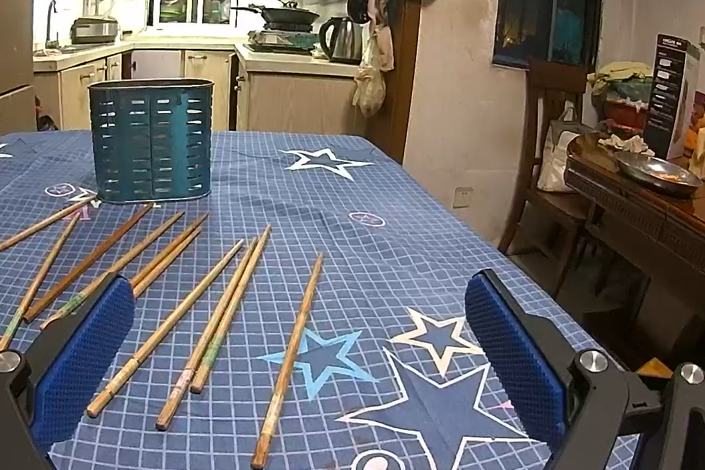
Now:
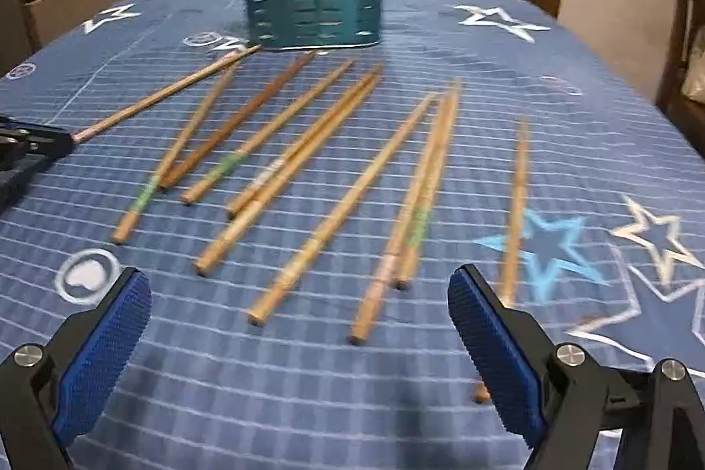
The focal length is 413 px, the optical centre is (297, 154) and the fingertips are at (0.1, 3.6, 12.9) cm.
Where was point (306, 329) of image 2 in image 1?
[126, 420]
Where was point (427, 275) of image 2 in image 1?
[216, 383]
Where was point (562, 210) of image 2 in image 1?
[343, 327]
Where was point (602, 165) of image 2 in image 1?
[391, 285]
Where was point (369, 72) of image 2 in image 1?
[194, 224]
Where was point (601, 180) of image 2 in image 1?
[387, 298]
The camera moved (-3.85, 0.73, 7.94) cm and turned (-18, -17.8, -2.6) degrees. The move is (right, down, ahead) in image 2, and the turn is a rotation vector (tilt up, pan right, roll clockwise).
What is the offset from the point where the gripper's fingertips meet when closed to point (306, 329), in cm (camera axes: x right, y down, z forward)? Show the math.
Match in image 1: (126, 420)
Lens distortion: too large to triangulate
Estimated depth ~ 16.2 cm
Right of the camera ~ 0.4 cm
Down from the camera ~ 7.3 cm
From the fingertips = (right, down, depth) - fingertips = (0.4, 7.3, 16.2) - (0.1, 3.6, 12.9) = (0.3, 3.7, 3.3) cm
If I closed now, would that point be between the fingertips? no
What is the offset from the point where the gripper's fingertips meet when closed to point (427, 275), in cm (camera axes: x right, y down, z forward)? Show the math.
Match in image 1: (216, 383)
Lens distortion: too large to triangulate
Estimated depth ~ 18.1 cm
Right of the camera ~ 6.1 cm
Down from the camera ~ 5.7 cm
From the fingertips = (right, down, depth) - fingertips = (6.1, 5.7, 18.1) - (0.1, 3.6, 12.9) = (6.0, 2.1, 5.2) cm
If I closed now, would that point be between the fingertips? no
